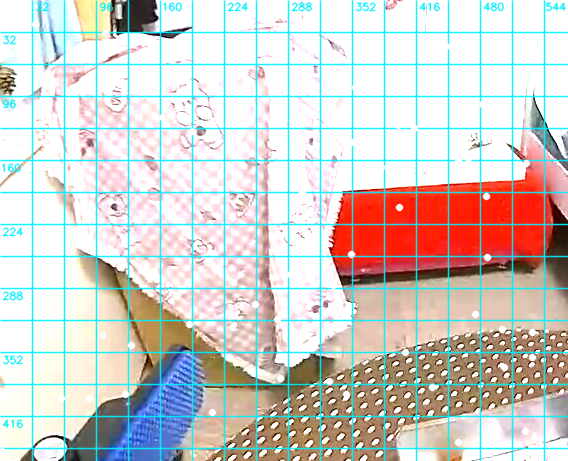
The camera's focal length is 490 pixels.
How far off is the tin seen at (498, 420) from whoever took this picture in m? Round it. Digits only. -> 0.27
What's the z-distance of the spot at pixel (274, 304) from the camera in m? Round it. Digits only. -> 1.04
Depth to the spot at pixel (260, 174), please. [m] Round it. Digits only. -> 0.90
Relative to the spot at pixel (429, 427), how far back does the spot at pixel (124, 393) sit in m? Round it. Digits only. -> 0.86
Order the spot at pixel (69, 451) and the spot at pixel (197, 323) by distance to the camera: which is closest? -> spot at pixel (69, 451)
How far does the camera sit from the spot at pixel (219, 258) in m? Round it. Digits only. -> 1.00
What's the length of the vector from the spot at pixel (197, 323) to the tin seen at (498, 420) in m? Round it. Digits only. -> 0.88
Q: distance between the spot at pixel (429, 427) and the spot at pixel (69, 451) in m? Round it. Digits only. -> 0.24
